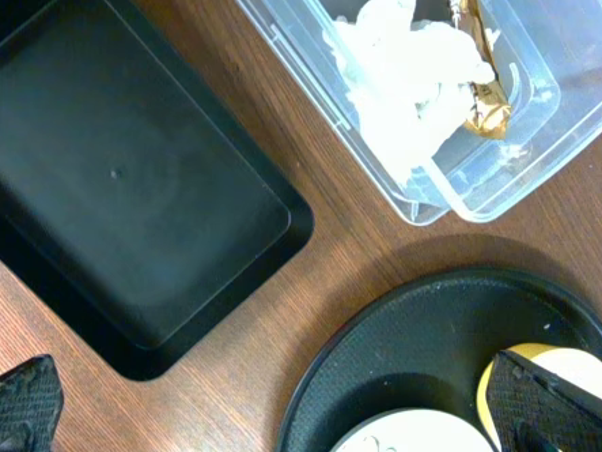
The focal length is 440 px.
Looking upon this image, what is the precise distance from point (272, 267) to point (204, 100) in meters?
0.143

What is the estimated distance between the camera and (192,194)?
0.353m

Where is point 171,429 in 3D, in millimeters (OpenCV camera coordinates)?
(-109, 171, 366)

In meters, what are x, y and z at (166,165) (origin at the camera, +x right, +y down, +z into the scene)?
(-0.108, -0.048, 0.346)

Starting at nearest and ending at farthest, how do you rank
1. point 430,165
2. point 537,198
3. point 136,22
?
1. point 430,165
2. point 136,22
3. point 537,198

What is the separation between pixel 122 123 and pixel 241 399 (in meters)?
0.248

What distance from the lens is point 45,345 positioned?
33.8cm

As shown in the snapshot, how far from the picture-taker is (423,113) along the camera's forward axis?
1.185 ft

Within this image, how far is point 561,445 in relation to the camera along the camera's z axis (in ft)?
0.246

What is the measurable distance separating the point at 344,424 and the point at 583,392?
0.355m

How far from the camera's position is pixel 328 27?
26.5 cm

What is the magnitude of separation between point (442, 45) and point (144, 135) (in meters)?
0.241

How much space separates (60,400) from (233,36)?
1.049ft

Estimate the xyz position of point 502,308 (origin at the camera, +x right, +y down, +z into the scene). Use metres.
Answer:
(0.187, 0.077, 0.421)

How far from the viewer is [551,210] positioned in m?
0.429

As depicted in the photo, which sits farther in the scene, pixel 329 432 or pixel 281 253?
pixel 329 432

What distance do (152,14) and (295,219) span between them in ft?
0.646

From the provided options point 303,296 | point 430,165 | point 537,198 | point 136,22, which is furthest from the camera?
point 537,198

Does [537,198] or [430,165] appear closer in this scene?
[430,165]

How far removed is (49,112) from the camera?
1.061 feet

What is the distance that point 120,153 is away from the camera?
0.338m

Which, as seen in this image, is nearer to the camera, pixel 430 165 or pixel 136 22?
pixel 430 165

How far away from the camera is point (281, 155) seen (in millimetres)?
367
